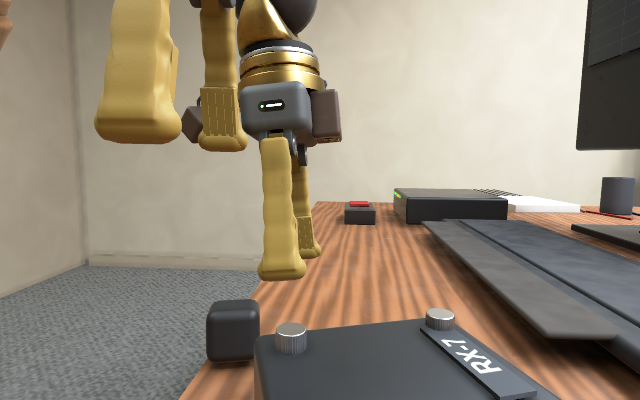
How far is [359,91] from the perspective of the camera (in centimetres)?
302.3

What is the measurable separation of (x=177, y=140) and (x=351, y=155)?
144.8cm

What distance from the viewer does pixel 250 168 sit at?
10.359 feet

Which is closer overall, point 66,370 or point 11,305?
point 66,370

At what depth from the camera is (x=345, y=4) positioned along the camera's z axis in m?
2.957

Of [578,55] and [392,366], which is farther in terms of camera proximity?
[578,55]

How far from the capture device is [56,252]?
3.027 metres

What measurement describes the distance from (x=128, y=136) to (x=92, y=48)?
3706mm

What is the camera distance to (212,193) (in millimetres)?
3205

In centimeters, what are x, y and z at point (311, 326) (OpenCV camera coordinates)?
(-1.0, 14.7, 44.5)

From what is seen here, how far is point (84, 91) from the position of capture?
3.188 metres

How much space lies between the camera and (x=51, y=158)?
116.52 inches

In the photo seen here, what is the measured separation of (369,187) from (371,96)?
722 millimetres

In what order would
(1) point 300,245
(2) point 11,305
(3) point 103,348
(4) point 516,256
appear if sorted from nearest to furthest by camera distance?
(1) point 300,245 → (4) point 516,256 → (3) point 103,348 → (2) point 11,305

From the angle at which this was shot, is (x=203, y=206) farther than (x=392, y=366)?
Yes

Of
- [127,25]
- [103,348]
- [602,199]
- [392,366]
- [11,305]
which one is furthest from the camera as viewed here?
[11,305]

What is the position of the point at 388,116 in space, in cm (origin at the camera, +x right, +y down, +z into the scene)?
(54.3, -66.2, 302.8)

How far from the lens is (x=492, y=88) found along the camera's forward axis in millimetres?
2947

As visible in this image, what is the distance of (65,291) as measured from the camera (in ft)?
8.784

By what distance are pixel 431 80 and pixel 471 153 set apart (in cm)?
65.3

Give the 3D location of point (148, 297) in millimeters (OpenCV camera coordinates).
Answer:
(-1158, 658, 2579)

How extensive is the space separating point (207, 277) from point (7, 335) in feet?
4.122

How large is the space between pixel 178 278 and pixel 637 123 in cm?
289.4
